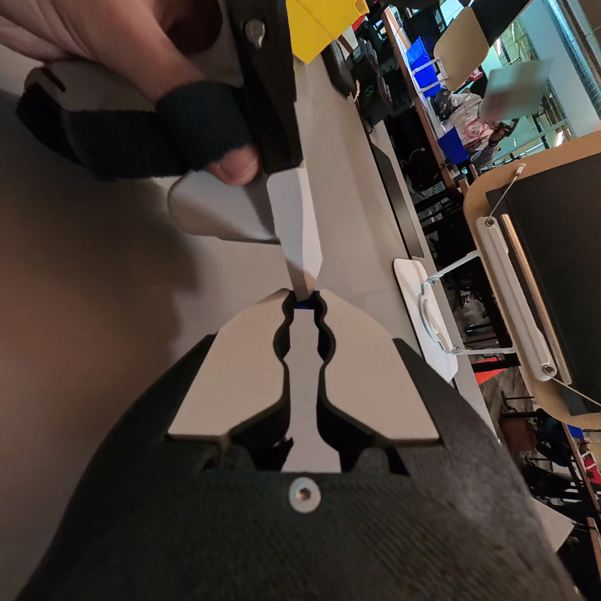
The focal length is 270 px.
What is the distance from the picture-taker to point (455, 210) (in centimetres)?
172.2

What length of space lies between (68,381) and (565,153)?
0.53 meters

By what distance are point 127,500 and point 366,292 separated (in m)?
0.32

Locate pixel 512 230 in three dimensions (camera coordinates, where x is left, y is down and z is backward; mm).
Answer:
(-264, -87, -334)

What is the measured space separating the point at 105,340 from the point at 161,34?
12.4 centimetres

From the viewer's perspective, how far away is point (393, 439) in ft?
0.21

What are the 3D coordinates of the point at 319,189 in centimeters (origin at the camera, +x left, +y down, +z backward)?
(-2.4, -13.9, -34.1)

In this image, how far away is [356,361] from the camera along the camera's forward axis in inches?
3.35

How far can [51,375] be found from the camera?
11.6 cm

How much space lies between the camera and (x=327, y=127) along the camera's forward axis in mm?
424

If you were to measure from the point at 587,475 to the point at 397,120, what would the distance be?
13.958 feet

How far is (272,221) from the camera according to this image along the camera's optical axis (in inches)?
4.35

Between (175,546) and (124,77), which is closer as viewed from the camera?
(175,546)

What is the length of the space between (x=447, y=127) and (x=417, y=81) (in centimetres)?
49.2

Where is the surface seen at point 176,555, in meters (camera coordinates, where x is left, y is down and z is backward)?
(0.019, 0.040, -0.042)

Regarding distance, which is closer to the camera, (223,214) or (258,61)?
(258,61)

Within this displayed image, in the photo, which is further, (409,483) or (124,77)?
(124,77)

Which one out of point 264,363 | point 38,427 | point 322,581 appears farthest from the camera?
point 38,427

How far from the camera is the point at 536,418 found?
11.914 feet

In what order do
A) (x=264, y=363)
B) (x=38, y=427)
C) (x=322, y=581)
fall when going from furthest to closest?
(x=38, y=427) > (x=264, y=363) > (x=322, y=581)

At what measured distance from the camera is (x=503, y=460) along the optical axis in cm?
5.9

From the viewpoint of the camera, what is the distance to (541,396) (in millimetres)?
318

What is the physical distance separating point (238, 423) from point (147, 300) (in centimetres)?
11.5
